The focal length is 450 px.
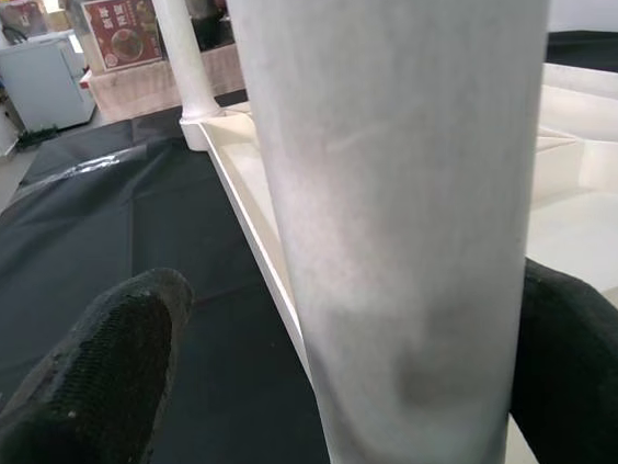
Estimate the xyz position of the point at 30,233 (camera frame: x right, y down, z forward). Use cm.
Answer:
(-24.2, 0.1, 38.6)

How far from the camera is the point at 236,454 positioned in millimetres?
174

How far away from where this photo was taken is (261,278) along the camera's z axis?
27.2cm

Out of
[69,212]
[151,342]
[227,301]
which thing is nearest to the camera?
[151,342]

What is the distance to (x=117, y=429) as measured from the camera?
0.063 m

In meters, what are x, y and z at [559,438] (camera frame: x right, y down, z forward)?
(0.038, 0.031, 0.069)

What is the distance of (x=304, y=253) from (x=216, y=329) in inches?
7.37

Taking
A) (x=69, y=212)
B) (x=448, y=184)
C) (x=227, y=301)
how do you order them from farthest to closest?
1. (x=69, y=212)
2. (x=227, y=301)
3. (x=448, y=184)

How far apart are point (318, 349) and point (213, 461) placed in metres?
0.128

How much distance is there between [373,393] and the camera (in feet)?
0.225

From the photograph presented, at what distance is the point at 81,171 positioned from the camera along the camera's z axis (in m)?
0.502

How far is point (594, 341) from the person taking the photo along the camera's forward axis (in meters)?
0.064

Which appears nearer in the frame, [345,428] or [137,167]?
[345,428]

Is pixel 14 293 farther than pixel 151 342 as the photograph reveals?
Yes

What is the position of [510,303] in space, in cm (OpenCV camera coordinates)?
(2.8, 1.0, 6.4)

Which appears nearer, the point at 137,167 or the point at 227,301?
the point at 227,301

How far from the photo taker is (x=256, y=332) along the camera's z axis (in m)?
0.231

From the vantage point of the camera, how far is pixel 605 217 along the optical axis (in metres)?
0.268

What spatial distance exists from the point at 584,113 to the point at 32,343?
16.77 inches

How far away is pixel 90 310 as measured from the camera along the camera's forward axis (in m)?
0.076

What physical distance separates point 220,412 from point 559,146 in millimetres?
259

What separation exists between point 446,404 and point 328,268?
27 mm

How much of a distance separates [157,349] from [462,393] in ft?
0.163
